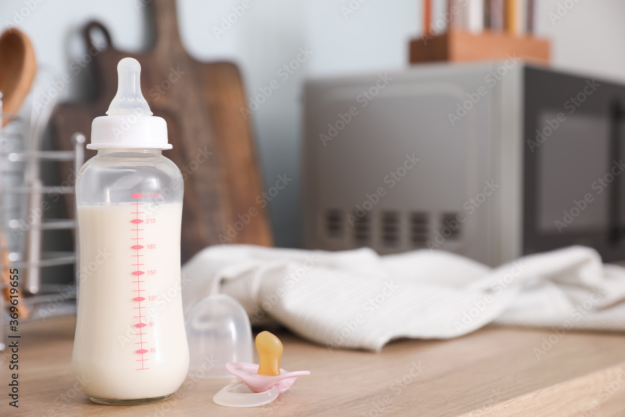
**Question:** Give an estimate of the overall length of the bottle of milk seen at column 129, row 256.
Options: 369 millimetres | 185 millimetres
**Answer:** 185 millimetres

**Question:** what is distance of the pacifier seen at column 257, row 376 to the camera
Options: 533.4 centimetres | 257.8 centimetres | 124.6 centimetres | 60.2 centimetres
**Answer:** 60.2 centimetres

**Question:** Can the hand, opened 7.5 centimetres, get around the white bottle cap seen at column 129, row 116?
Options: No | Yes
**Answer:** Yes

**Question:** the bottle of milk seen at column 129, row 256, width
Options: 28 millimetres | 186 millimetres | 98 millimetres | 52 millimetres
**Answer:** 52 millimetres

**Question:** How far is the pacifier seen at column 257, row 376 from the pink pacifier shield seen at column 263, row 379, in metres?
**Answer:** 0.005 metres

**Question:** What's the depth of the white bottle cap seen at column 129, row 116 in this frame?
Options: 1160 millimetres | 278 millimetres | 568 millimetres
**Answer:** 568 millimetres

